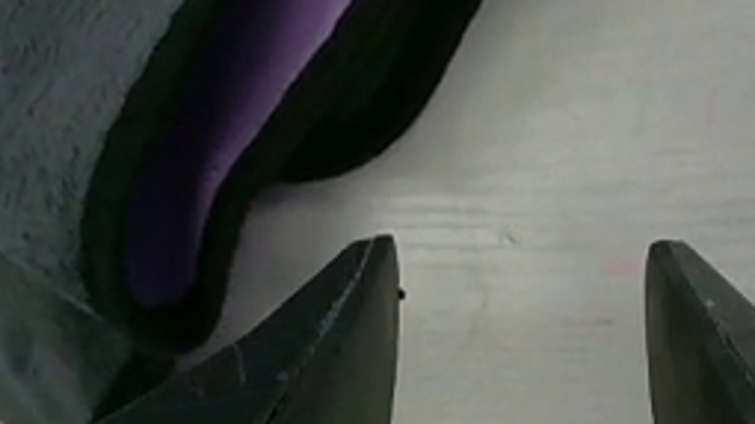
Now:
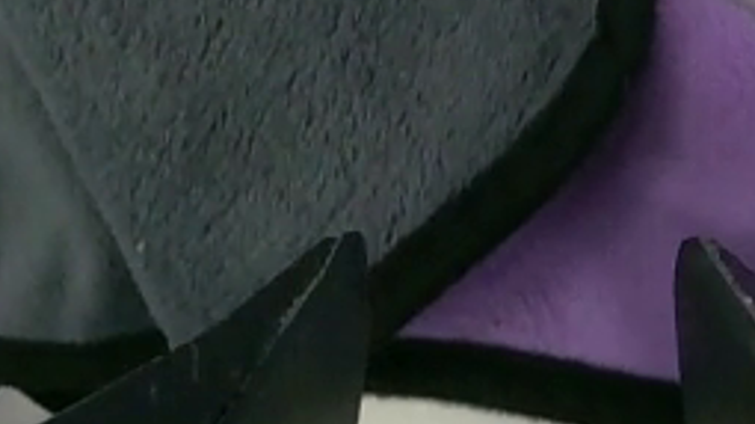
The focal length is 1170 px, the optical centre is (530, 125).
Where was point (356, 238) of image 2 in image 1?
on the gripper
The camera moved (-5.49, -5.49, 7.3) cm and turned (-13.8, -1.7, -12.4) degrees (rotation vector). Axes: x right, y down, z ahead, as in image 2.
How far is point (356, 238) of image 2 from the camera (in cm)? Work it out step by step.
Match in image 1: it moves with the camera, so can't triangulate
Estimated depth ≈ 15.1 cm
